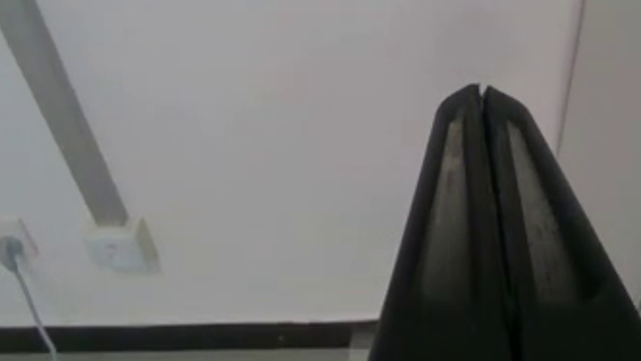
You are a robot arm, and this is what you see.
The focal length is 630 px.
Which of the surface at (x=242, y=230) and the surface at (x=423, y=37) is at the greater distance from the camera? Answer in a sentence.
That's the surface at (x=242, y=230).
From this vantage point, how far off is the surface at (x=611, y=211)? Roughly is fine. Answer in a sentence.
I'd estimate 20 inches.
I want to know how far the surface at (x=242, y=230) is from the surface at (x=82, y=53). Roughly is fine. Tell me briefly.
Looks like 12 inches.
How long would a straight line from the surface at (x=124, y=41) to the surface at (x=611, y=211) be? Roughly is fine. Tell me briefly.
Best guess: 20 inches.
